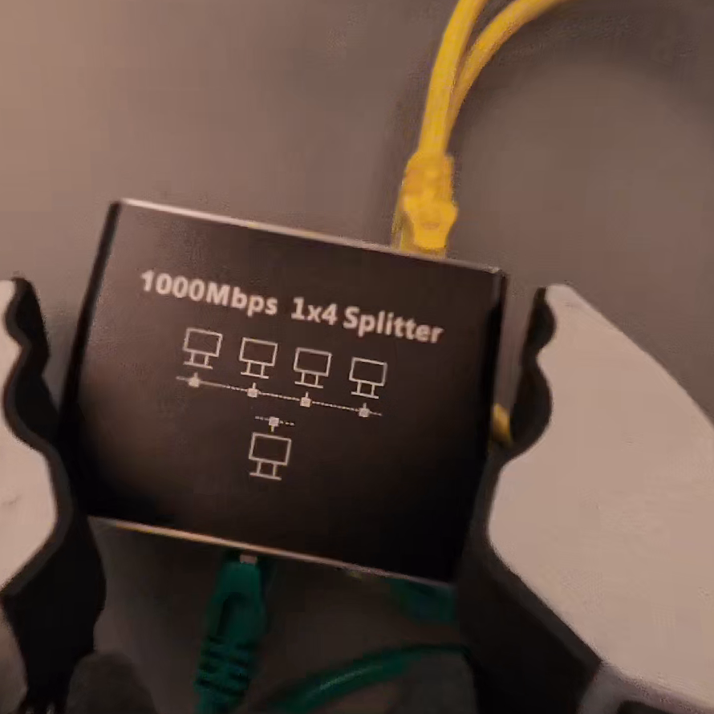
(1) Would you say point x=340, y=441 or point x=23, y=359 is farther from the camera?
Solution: Looking at point x=340, y=441 and point x=23, y=359, the one further back is point x=340, y=441.
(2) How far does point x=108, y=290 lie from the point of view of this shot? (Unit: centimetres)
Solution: The photo places point x=108, y=290 at a depth of 12.1 centimetres.
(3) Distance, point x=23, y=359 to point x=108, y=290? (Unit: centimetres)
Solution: In the real scene, point x=23, y=359 and point x=108, y=290 are separated by 2.9 centimetres, point to point.
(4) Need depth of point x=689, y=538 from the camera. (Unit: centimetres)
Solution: Seen from the camera, point x=689, y=538 lies at a depth of 7.8 centimetres.
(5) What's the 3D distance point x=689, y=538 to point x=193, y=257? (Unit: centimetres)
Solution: The Euclidean distance from point x=689, y=538 to point x=193, y=257 measures 9.2 centimetres.
